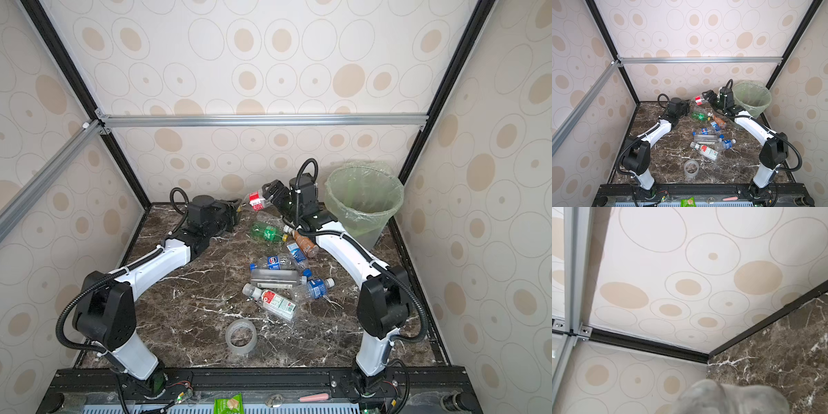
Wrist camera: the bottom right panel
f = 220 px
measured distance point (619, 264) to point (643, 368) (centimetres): 39
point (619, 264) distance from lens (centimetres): 47
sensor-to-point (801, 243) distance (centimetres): 37
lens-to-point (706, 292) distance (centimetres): 52
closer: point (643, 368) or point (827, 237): point (827, 237)
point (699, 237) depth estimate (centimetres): 39
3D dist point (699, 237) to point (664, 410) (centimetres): 55
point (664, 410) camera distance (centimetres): 72
